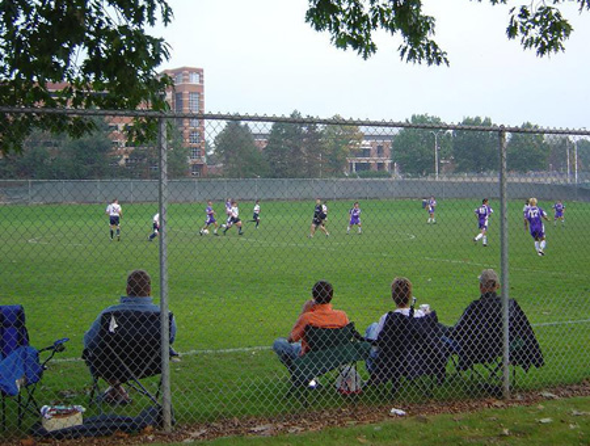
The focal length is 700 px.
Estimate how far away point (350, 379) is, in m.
6.227
